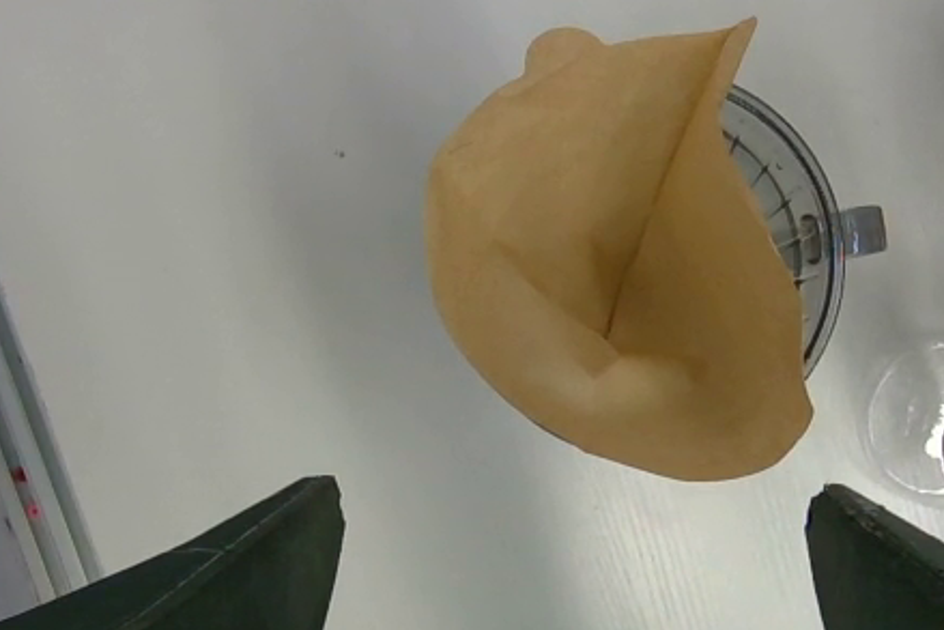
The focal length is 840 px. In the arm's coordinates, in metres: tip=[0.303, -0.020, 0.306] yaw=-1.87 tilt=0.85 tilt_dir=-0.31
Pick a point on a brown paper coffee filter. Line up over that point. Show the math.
Brown paper coffee filter: pixel (618, 291)
Spot straight below the gripper: (569, 424)
Offset right in the image: about 0.016 m
Offset up in the image: about 0.052 m
Image right, in the arm's axes = (cos(yaw), sin(yaw)) = (cos(-1.87), sin(-1.87)) = (-0.295, -0.956)
Image up, in the arm's axes = (-sin(yaw), cos(yaw)) = (0.956, -0.295)
Move = offset right * image right + offset up * image up = 0.016 * (-0.295, -0.956) + 0.052 * (0.956, -0.295) = (0.045, -0.031) m
Target = tip + move = (0.303, -0.020) + (0.045, -0.031) = (0.348, -0.051) m
Distance to move = sqrt(0.045^2 + (-0.031)^2) = 0.055 m
Lined up before moving (within 0.02 m)? 0.055 >= 0.02, so no
